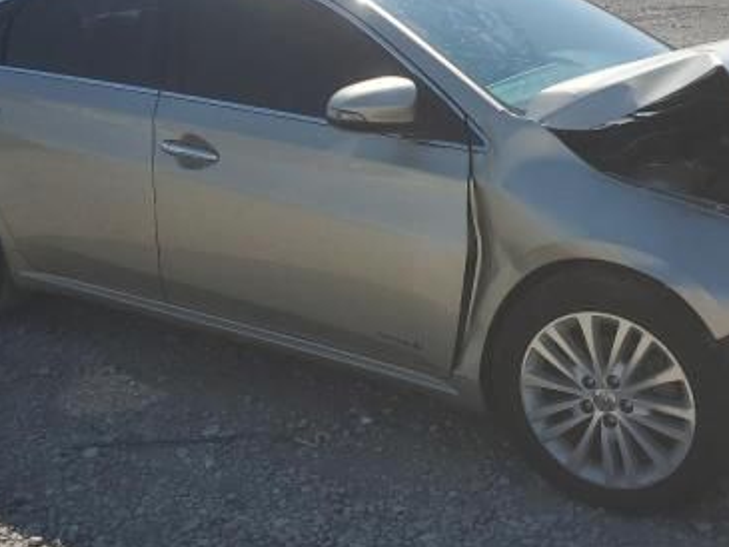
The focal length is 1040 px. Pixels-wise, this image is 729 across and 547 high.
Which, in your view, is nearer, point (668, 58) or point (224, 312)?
point (668, 58)

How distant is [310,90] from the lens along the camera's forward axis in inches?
141

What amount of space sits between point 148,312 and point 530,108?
1.79 meters

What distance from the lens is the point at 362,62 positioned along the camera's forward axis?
3470 mm

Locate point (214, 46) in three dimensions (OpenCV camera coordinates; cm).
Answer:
(-55, -84, 383)

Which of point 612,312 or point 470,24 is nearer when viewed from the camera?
point 612,312

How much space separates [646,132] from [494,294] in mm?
679

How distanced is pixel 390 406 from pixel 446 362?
0.65 meters

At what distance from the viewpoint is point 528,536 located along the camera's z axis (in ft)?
10.3

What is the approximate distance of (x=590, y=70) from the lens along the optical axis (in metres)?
3.70

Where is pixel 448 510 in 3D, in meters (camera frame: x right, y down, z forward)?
(0.27, 0.75, 3.32)

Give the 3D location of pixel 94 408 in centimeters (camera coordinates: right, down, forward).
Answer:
(-104, 52, 407)

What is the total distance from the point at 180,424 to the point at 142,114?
3.83 feet

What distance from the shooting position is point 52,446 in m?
3.80

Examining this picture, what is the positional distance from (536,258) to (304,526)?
1097mm

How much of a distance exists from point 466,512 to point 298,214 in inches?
44.3

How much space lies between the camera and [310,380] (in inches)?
166

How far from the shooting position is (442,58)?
3363 millimetres

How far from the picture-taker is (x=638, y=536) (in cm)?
312

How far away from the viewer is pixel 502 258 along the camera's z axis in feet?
10.5
